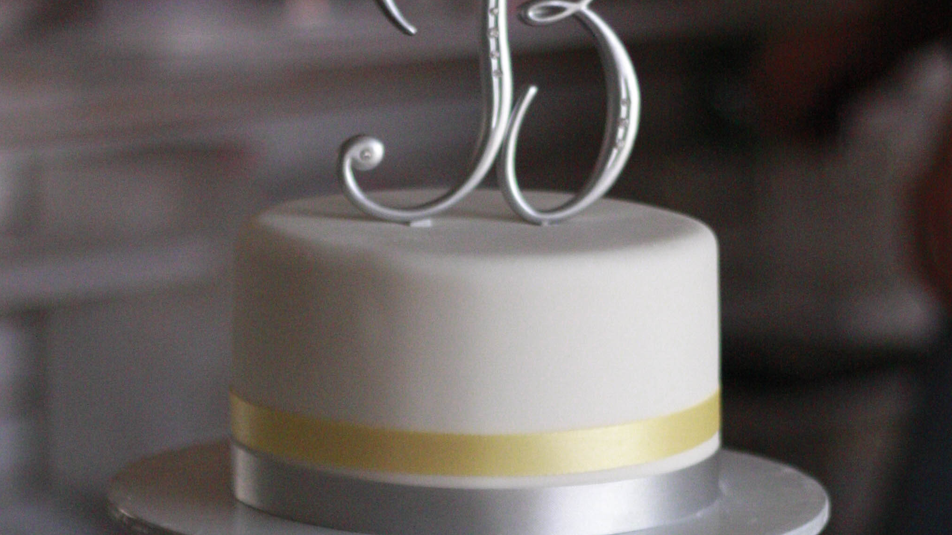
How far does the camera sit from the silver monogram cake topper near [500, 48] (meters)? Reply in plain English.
Somewhere near 1.48 m.

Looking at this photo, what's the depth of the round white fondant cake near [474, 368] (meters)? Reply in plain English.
Close to 1.44 m.

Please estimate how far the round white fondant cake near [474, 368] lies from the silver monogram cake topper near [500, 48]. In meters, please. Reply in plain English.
They're about 0.13 m apart.

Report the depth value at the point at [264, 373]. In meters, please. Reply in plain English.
The point at [264, 373] sits about 1.49 m away.

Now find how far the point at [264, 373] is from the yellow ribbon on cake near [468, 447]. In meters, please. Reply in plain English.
About 0.09 m apart.

